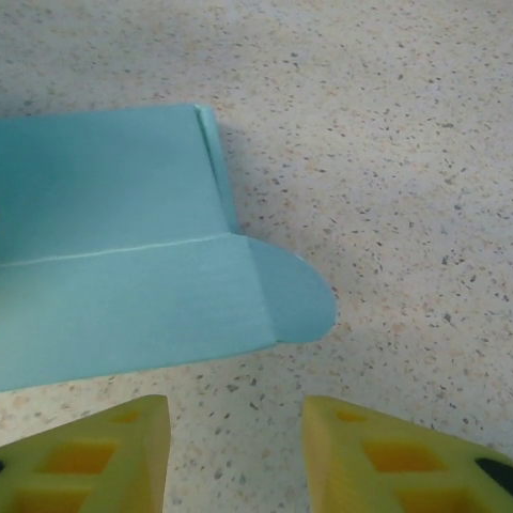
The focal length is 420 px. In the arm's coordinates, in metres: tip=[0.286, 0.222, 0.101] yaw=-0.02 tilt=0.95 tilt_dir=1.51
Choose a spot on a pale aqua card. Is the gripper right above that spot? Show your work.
Pale aqua card: at (117, 299)
Spot straight below the gripper: (221, 445)
Offset right in the picture ≈ -0.032 m
Offset up in the picture ≈ 0.030 m
Picture right, in the arm's axes = (cos(yaw), sin(yaw)) = (cos(-0.02), sin(-0.02)) = (1.000, -0.020)
Picture up, in the arm's axes = (-sin(yaw), cos(yaw)) = (0.020, 1.000)
Move = offset right · picture right + offset up · picture up = -0.032 · (1.000, -0.020) + 0.030 · (0.020, 1.000) = (-0.031, 0.031) m
Target = tip + move = (0.286, 0.222) + (-0.031, 0.031) = (0.255, 0.253) m
Distance to move = √((-0.031)² + 0.031²) = 0.044 m
Lined up (within 0.02 m)? 0.044 ≥ 0.02, so no
